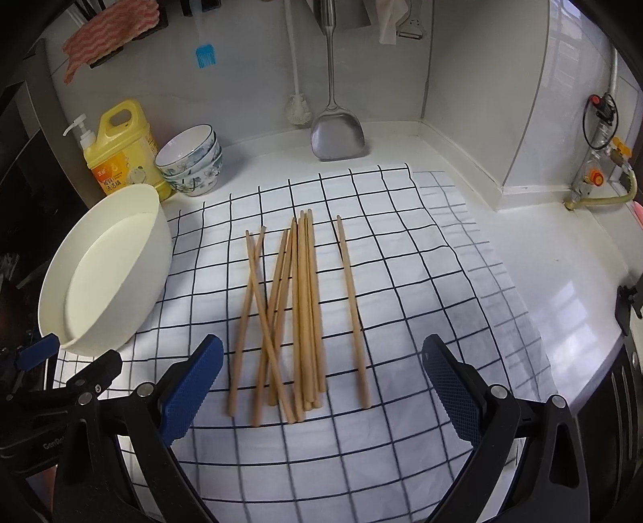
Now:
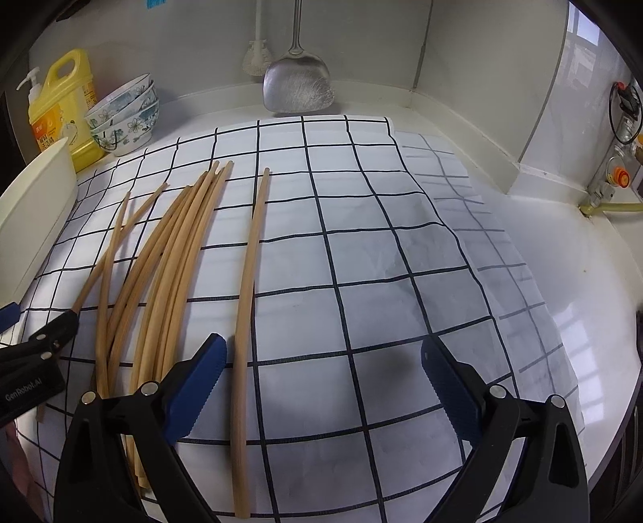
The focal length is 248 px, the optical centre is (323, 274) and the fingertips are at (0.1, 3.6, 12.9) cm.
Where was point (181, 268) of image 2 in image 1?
[309, 286]
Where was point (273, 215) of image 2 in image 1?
[351, 249]
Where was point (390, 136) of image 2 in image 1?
[410, 179]
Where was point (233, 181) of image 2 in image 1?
[316, 225]
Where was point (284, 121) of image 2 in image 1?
[338, 174]
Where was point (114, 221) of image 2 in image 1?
[232, 256]
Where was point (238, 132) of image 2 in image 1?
[307, 184]
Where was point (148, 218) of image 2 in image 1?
[263, 253]
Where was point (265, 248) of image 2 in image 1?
[354, 270]
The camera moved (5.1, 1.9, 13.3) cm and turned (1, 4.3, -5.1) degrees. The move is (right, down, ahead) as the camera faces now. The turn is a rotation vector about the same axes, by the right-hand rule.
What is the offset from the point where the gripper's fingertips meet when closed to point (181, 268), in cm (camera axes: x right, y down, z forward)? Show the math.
Match in image 1: (309, 286)
Lens distortion: too large to triangulate
Depth ~ 13.7 cm
Right of the camera ~ -8.8 cm
Down from the camera ~ -0.4 cm
Offset = (right, down, depth) - fingertips = (-8.8, -0.4, 13.7) - (0.1, 3.6, 12.9) = (-8.9, -4.0, 0.8) cm
Would the fingertips close on that exact spot? no
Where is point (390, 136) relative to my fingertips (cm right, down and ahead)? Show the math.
Match in image 1: (410, 179)
Lens distortion: too large to triangulate
Depth ~ 23.3 cm
Right of the camera ~ 7.3 cm
Down from the camera ~ -15.1 cm
Offset = (right, down, depth) - fingertips = (7.3, -15.1, 23.3) - (0.1, 3.6, 12.9) = (7.2, -18.7, 10.4) cm
Would the fingertips close on that exact spot? no
